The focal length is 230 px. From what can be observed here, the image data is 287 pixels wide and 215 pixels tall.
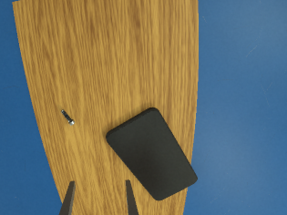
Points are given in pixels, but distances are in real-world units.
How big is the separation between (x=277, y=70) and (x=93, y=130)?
10.91 inches

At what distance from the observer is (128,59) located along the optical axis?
0.259m

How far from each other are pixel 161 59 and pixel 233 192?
0.301m

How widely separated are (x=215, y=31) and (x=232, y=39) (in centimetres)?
2.8

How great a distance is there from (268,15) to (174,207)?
1.120 feet

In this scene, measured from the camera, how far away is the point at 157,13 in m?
0.242

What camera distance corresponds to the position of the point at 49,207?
0.346 m

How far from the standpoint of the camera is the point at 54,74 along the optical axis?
0.250m

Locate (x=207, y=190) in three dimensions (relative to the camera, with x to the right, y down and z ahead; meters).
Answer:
(0.116, 0.147, 0.386)

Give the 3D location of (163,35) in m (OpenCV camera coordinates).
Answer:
(0.024, -0.080, 0.254)

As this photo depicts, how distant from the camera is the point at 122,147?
11.81 inches

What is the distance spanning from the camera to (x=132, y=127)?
290 mm

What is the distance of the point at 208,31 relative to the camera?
0.860 feet

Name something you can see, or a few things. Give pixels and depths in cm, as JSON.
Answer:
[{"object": "bolt", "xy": [67, 117], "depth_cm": 27.1}, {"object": "phone", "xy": [152, 154], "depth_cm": 31.4}]

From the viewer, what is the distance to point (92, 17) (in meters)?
0.231
